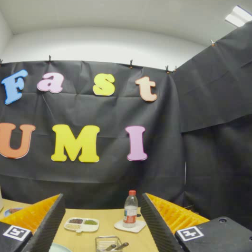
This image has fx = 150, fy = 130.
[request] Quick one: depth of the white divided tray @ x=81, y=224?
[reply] 55.0 centimeters
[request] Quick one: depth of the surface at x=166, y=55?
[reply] 193.3 centimeters
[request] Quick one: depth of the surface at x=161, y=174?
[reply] 111.1 centimeters
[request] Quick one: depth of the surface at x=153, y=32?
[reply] 216.2 centimeters
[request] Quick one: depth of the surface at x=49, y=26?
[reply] 169.8 centimeters
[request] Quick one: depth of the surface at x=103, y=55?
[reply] 158.7 centimeters
